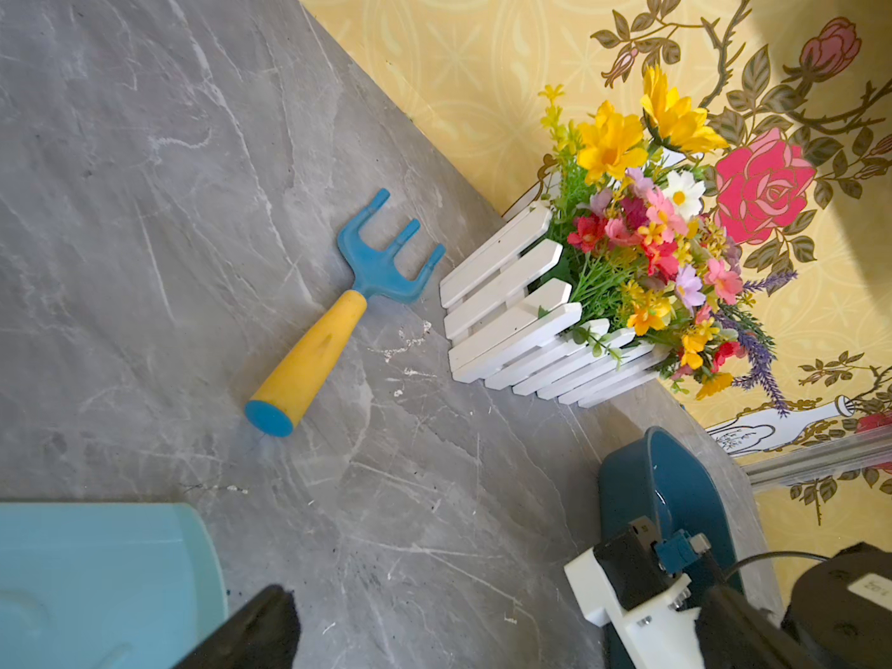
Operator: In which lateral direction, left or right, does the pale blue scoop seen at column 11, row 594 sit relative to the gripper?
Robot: I'm going with left.
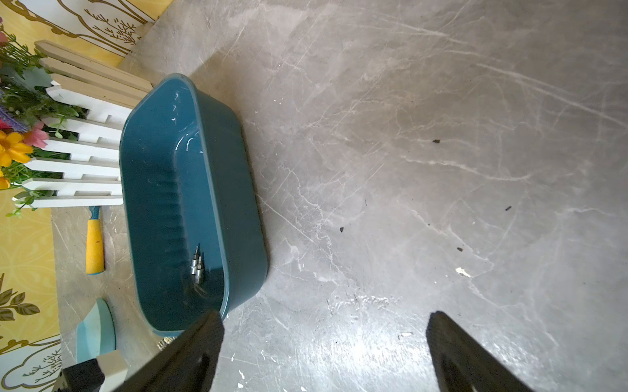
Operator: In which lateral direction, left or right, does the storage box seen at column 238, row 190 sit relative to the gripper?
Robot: I'm going with left.
